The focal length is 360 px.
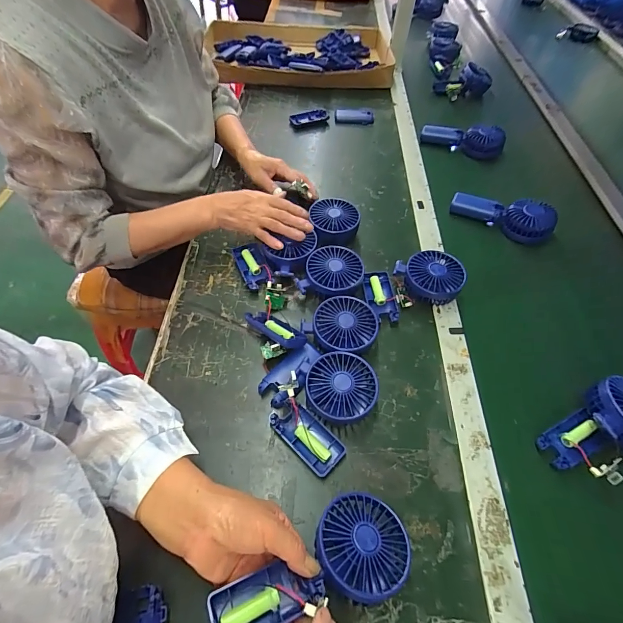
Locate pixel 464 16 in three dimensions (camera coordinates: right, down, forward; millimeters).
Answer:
(606, -1168, 1411)

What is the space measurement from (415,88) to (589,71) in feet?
2.390

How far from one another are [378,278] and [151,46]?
47.5 centimetres

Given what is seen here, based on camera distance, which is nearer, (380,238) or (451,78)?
(380,238)

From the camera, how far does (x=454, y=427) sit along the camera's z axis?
0.442 metres

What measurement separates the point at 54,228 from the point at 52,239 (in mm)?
19

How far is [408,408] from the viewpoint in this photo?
45.7 centimetres

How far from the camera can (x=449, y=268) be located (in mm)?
533

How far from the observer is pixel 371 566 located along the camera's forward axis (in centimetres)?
31.7

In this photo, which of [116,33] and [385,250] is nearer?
[116,33]

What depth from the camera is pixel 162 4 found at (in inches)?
21.12

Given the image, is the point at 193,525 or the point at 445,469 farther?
the point at 445,469

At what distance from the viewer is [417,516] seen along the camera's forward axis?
0.387 metres

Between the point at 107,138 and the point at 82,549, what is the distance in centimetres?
48.1

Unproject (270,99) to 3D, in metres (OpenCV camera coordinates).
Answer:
(-0.104, -0.538, 0.903)

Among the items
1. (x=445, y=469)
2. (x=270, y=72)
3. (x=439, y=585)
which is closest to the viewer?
(x=439, y=585)

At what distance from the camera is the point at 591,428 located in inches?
17.48

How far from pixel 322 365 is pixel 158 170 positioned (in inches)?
16.12

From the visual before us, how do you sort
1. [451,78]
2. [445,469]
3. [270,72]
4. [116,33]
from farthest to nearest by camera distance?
[451,78], [270,72], [116,33], [445,469]

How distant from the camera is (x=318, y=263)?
1.769 feet

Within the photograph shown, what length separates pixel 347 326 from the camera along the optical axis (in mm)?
475

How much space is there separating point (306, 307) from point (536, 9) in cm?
179.4

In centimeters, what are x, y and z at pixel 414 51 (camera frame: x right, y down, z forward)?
(34.5, -86.9, 118.9)
